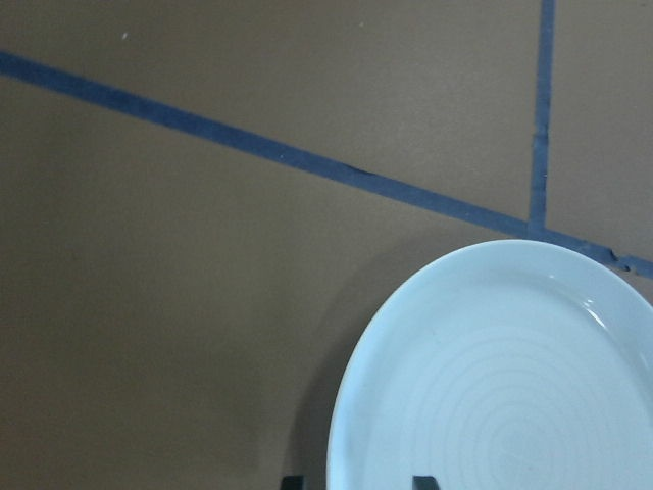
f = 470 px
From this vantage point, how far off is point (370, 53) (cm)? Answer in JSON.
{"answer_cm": 24.0}
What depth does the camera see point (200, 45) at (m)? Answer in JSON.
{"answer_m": 0.214}
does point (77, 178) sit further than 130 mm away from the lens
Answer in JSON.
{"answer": true}
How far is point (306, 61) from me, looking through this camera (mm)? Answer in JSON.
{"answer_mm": 228}
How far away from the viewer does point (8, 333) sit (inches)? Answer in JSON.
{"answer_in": 6.6}
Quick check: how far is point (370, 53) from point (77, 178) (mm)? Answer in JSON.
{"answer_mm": 150}
